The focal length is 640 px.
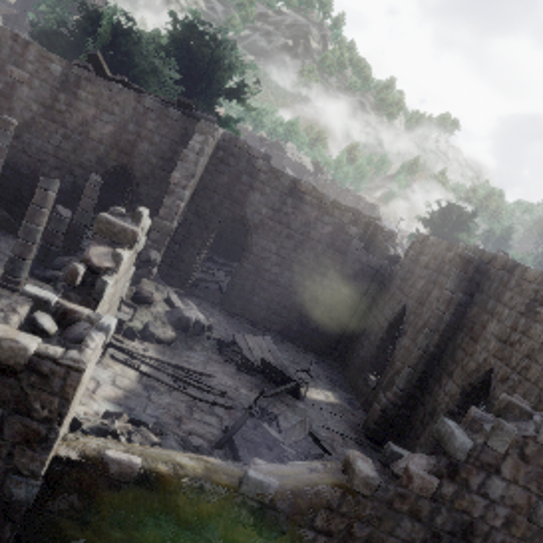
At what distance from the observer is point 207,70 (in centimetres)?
5326

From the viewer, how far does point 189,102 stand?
27.4 m

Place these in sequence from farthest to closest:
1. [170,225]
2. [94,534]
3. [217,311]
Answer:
1. [217,311]
2. [170,225]
3. [94,534]

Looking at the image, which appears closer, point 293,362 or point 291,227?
point 293,362

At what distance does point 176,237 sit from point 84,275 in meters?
17.2

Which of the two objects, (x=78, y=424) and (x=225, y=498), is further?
(x=78, y=424)

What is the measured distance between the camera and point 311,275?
1144 inches

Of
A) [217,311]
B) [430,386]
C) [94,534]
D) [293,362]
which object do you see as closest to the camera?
[94,534]

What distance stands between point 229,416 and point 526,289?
8329 mm

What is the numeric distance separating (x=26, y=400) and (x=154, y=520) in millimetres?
2673

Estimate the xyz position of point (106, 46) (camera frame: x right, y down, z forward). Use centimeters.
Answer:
(-975, -1309, 4138)

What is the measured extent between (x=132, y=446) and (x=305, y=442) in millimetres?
8215

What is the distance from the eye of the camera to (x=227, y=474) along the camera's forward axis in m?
9.71

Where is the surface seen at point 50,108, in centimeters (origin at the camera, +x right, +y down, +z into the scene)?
(-881, -632, 2756)

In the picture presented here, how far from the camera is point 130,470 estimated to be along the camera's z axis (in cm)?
925

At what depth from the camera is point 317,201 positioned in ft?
93.9

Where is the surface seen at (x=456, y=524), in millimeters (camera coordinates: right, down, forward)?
(3041, 4149, 9780)

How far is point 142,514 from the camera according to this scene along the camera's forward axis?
9.34 m

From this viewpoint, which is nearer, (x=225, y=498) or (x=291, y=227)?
(x=225, y=498)

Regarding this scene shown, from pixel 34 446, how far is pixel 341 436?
1175 centimetres

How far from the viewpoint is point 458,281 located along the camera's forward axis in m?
19.1

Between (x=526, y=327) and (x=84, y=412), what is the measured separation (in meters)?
10.4

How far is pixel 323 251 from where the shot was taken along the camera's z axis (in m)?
28.9
